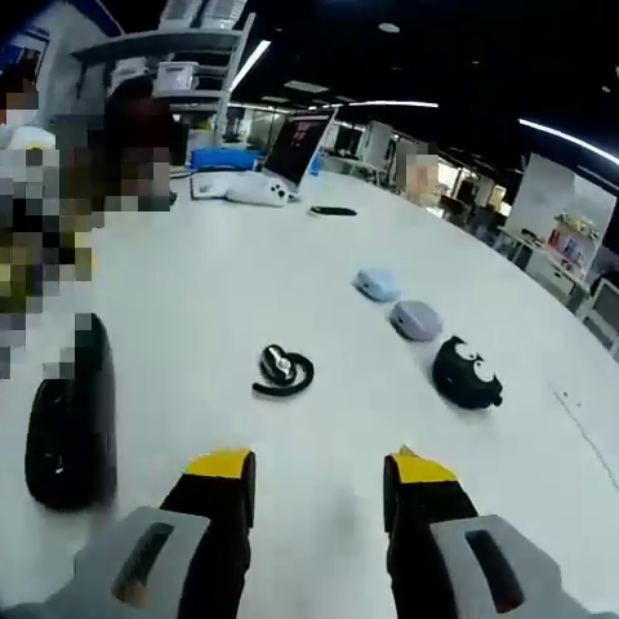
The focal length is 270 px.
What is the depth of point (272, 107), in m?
4.631
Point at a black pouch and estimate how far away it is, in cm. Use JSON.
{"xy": [466, 372], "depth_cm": 20.0}
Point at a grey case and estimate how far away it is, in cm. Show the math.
Pixel: (414, 319)
Edge pixels: (397, 302), (434, 340)
Span in the image = sqrt((434 - 397)^2 + (340 - 302)^2) = 53 px
Real span ≈ 5.5 cm
Depth = focal length * real span / span in the image = 270 * 5.5 / 53 = 28.0 cm
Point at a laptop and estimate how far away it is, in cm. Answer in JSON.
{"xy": [302, 142], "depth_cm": 58.1}
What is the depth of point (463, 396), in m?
0.197
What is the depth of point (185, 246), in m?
0.314
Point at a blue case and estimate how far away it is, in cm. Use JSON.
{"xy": [375, 285], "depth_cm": 30.2}
